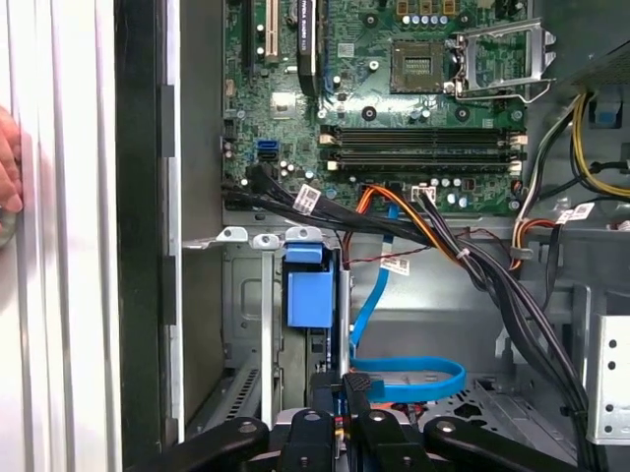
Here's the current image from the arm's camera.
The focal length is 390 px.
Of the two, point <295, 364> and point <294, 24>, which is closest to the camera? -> point <295, 364>
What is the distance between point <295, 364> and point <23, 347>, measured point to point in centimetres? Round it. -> around 31 centimetres
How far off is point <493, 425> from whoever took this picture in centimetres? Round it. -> around 27 centimetres
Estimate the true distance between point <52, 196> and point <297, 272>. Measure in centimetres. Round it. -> around 29 centimetres
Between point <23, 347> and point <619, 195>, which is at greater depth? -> point <23, 347>
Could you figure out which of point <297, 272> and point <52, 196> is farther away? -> point <52, 196>
